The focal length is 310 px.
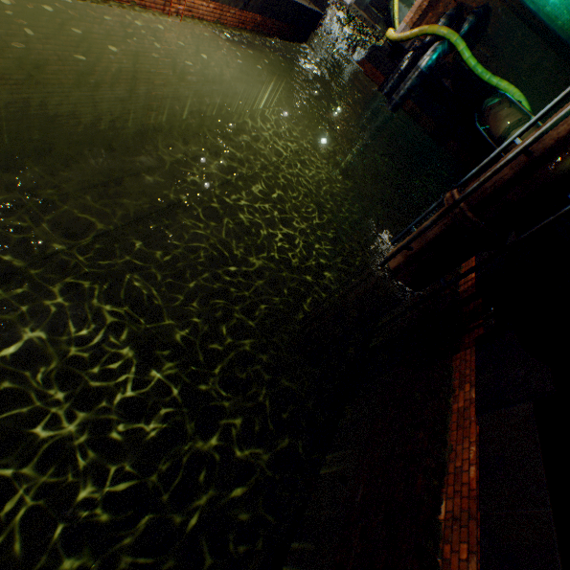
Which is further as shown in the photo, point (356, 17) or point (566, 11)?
point (356, 17)

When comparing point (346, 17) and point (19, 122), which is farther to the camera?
point (346, 17)

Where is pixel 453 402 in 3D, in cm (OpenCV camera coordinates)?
(260, 181, 473)

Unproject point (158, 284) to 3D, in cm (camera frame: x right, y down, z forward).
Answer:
(-331, -3, 803)

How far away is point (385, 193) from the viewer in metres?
18.8

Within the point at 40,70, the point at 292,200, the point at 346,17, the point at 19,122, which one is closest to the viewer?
the point at 40,70

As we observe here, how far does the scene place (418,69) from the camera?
1380cm

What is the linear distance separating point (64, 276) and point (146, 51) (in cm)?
600

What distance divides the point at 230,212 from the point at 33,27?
20.6ft

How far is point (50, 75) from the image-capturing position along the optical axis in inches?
254

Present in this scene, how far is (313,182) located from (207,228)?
790 cm

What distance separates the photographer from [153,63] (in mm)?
8248

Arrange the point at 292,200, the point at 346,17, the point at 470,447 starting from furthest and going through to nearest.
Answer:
the point at 346,17 → the point at 292,200 → the point at 470,447

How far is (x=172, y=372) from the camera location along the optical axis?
269 inches

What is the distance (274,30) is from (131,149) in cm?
710

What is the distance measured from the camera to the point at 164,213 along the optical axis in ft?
30.4

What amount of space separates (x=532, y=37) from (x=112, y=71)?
19583 millimetres

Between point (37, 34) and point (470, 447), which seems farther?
point (37, 34)

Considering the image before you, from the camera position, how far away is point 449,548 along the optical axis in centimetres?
323

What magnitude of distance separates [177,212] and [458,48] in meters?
15.1

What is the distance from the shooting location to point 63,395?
5.77 metres

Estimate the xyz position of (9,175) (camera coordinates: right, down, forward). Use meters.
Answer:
(-6.10, -2.42, 6.78)

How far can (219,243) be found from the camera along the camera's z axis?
999 cm
